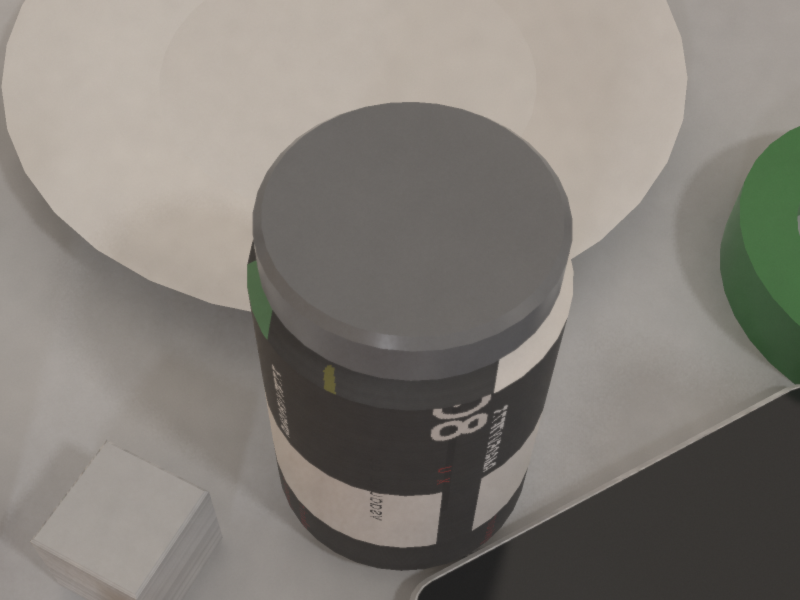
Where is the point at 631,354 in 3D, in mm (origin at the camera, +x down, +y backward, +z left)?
(17, -339, -74)

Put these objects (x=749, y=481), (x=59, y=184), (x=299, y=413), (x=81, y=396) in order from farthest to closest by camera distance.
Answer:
(x=59, y=184), (x=81, y=396), (x=749, y=481), (x=299, y=413)

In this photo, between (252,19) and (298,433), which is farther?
(252,19)

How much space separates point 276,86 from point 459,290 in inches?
8.39

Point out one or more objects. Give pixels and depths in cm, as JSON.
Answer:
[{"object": "jar", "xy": [408, 325], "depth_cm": 20.4}]

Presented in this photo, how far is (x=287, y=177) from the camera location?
0.225 meters

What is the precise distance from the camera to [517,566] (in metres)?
0.289

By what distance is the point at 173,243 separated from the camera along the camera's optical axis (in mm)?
342

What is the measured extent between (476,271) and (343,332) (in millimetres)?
30

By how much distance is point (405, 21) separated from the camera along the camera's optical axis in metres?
0.421

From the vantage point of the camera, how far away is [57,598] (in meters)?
0.290

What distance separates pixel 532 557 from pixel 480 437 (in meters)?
0.072

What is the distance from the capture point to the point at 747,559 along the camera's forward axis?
29.1 centimetres

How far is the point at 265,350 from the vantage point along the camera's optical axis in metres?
0.232

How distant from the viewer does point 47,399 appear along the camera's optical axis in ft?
1.067

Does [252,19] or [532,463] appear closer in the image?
[532,463]

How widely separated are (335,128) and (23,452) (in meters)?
0.151

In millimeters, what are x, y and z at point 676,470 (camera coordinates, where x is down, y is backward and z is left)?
(49, -306, -80)
